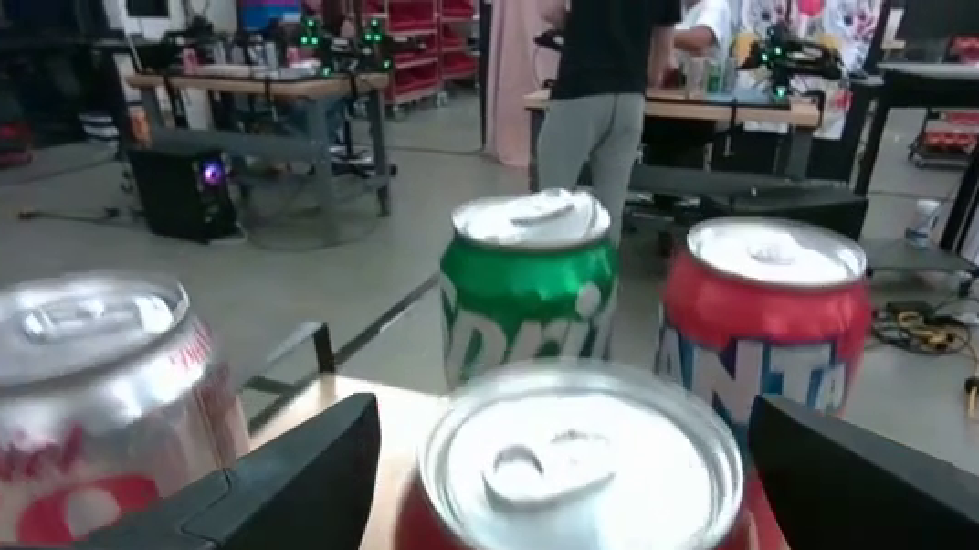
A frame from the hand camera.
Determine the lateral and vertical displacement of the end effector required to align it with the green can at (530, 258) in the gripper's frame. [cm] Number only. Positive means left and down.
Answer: [+0.9, -0.8]
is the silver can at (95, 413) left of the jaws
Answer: Yes.
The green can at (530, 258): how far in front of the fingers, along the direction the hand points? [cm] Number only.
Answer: 9.1
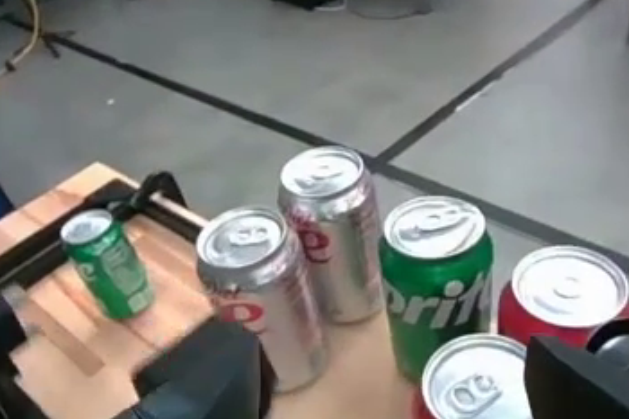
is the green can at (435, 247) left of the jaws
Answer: No.
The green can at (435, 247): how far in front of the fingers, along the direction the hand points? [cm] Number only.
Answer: 21.8
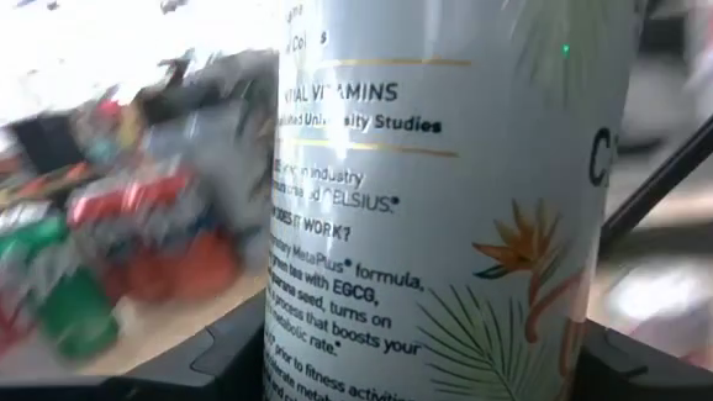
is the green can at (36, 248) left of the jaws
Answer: Yes.
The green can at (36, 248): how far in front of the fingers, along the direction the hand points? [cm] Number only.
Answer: 17.3
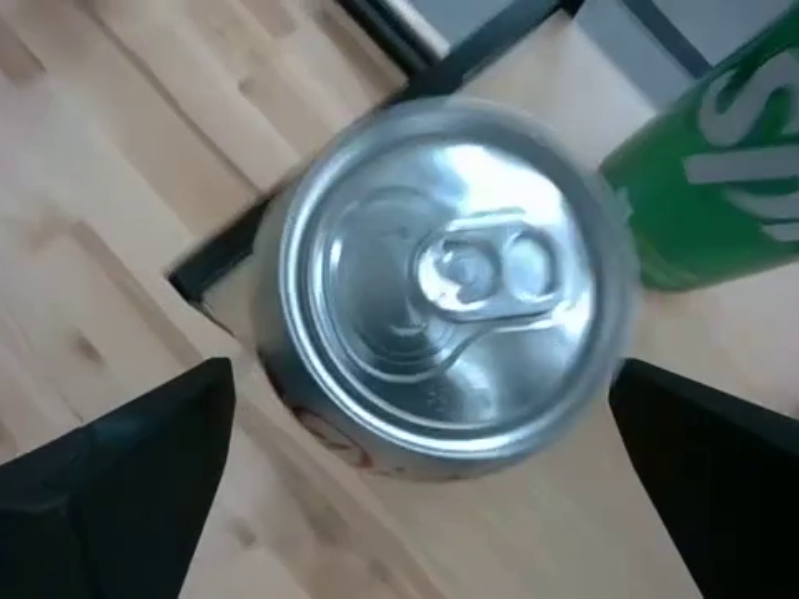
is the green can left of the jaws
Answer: No.
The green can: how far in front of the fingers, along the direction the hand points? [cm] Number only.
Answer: 3.9
